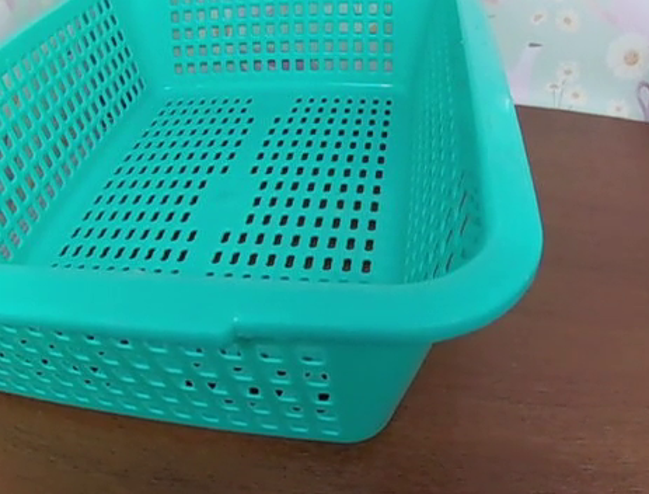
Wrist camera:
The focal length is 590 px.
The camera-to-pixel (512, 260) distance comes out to 11.6 cm.
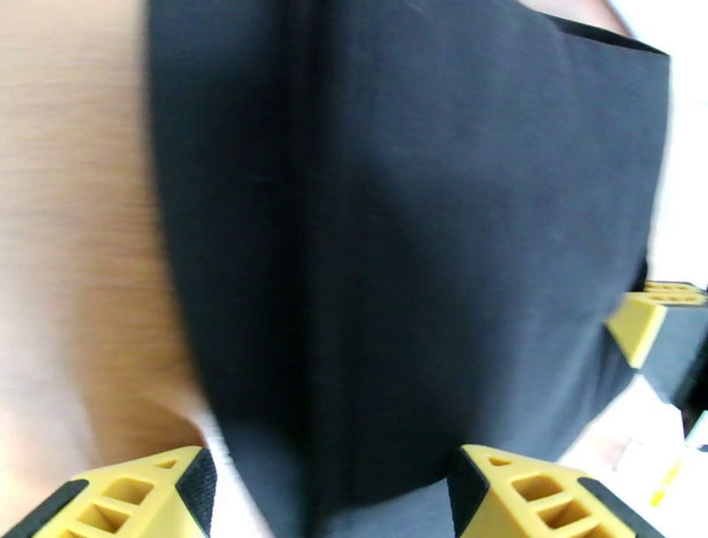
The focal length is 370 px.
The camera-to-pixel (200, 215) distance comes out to 7.7 cm.
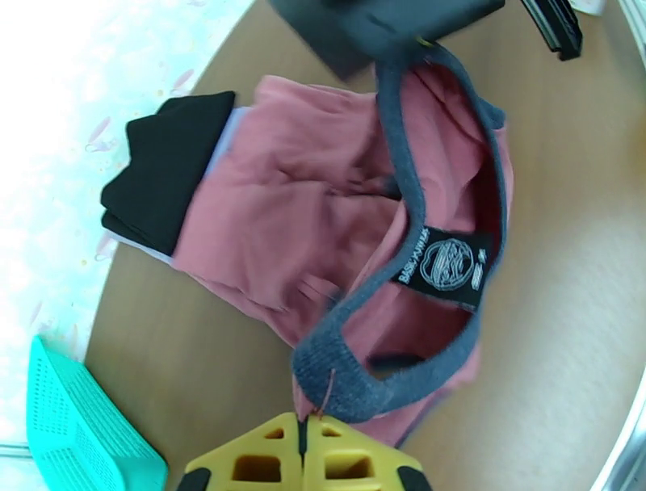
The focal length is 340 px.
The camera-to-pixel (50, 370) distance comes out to 36.0 cm.
